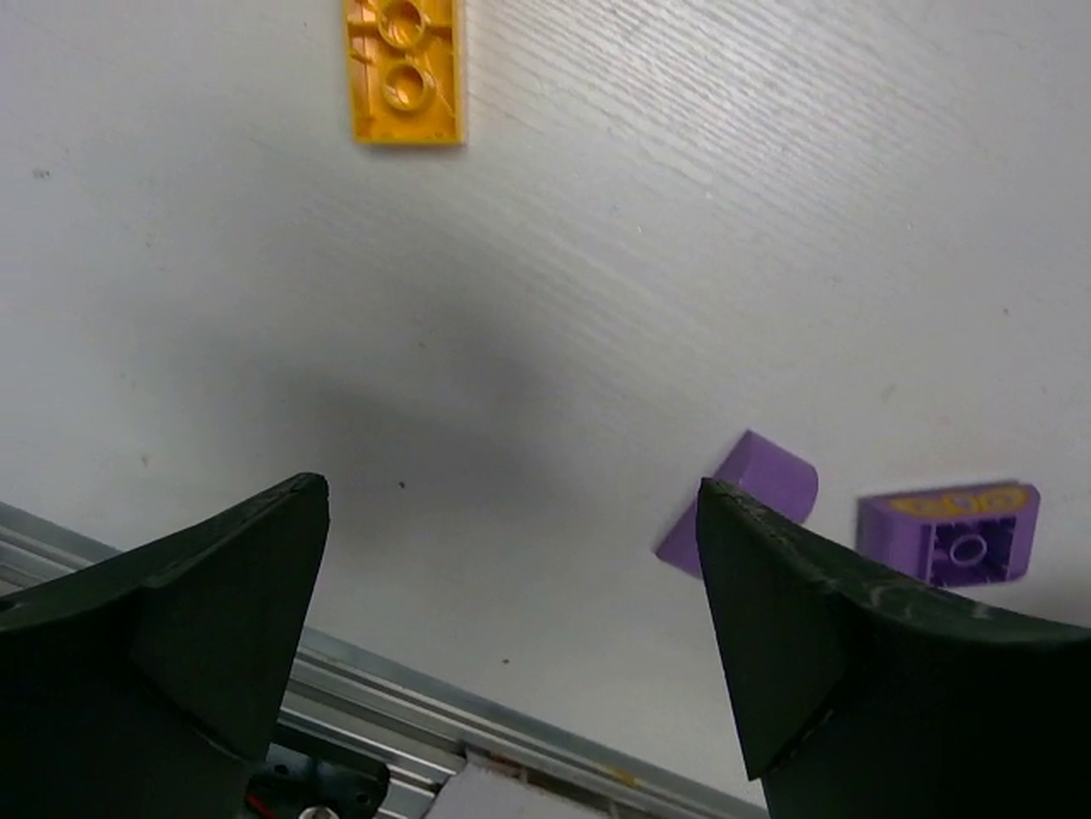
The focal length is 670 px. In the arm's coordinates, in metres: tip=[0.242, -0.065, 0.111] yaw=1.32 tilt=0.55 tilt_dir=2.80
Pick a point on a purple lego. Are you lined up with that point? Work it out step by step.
Purple lego: pixel (964, 536)
Spot straight below the gripper: (506, 370)
Gap right in the image ≈ 0.168 m
Gap up in the image ≈ -0.060 m
Image right, in the arm's axes = (cos(yaw), sin(yaw)) = (cos(1.32), sin(1.32)) = (0.248, 0.969)
Image up, in the arm's axes = (-sin(yaw), cos(yaw)) = (-0.969, 0.248)
Move = gap right × image right + gap up × image up = 0.168 × (0.248, 0.969) + (-0.060) × (-0.969, 0.248) = (0.100, 0.148) m
Goal = tip + move = (0.242, -0.065) + (0.100, 0.148) = (0.342, 0.083) m
Length of the move = √(0.100² + 0.148²) = 0.179 m
Lined up (within 0.02 m)? 0.179 ≥ 0.02, so no
